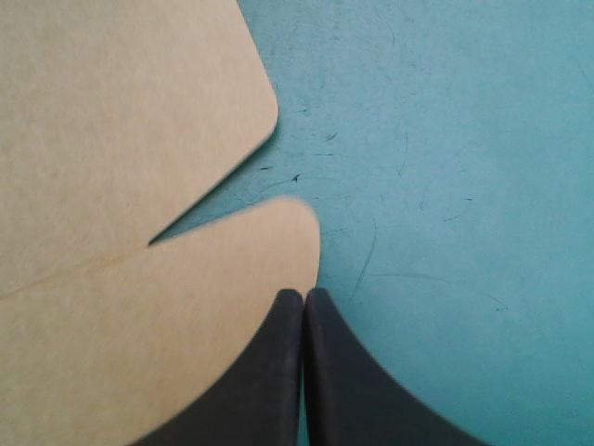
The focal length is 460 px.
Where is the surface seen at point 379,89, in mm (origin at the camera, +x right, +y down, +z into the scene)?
(50, -67, 276)

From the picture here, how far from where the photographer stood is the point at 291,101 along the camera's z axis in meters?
0.275

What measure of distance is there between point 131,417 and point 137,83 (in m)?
0.176

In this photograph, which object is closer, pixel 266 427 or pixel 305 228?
pixel 266 427

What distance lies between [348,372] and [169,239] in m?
0.181

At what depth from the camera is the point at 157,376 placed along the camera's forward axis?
0.216 m

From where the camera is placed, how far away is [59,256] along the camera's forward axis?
9.06 inches

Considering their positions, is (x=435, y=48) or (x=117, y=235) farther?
(x=435, y=48)

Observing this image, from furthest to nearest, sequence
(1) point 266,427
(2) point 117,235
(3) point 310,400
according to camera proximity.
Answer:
(2) point 117,235 → (3) point 310,400 → (1) point 266,427

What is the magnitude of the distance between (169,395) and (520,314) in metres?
0.191

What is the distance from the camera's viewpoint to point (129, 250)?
23.7 cm

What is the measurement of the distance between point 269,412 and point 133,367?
0.569 ft

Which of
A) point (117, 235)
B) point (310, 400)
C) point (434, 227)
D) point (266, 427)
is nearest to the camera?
point (266, 427)

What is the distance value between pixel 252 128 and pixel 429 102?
10.6 cm

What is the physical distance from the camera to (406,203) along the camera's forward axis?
26.7 centimetres

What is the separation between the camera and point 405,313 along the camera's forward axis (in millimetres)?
259

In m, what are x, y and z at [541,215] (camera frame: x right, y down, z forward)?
(0.141, 0.008, 0.266)

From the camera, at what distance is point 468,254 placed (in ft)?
0.863

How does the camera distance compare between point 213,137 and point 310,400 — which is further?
point 213,137

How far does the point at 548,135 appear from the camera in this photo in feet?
0.895

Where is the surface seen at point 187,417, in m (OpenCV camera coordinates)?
(-0.016, 0.031, 0.066)

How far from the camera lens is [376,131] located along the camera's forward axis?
27.3cm

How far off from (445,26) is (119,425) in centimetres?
27.9
